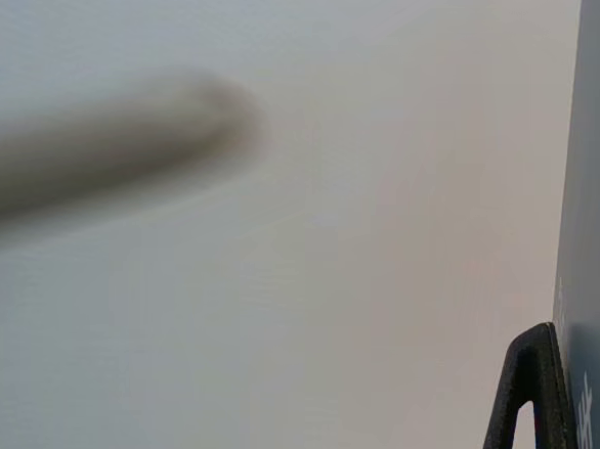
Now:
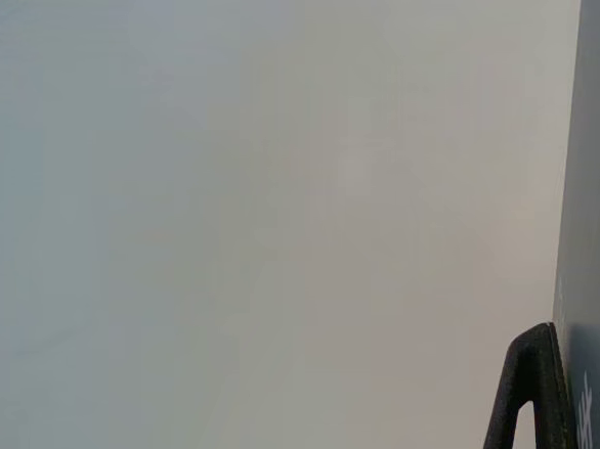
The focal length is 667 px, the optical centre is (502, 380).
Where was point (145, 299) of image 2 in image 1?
out of view
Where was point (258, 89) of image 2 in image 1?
[450, 254]
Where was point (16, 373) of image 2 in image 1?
out of view
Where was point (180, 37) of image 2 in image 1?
[367, 215]
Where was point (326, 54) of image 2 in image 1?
[526, 201]
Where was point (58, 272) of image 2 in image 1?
out of view
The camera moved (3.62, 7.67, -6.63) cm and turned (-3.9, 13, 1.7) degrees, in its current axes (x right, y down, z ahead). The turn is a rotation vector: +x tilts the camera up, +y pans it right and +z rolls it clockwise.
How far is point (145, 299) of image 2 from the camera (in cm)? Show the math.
Match in image 1: out of view, so can't triangulate
Depth by eye ≈ 31.9 cm
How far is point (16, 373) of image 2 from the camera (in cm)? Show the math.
Match in image 1: out of view, so can't triangulate
Depth by eye ≈ 27.6 cm
